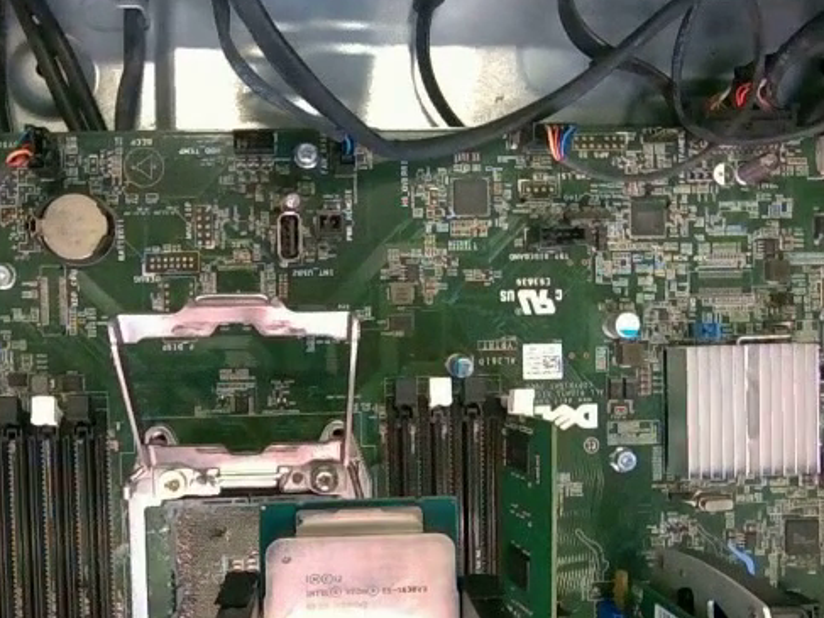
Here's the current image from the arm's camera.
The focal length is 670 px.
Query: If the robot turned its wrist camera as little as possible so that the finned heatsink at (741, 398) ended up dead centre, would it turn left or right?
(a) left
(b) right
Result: b
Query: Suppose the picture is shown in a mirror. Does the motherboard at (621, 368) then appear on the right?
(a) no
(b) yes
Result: a
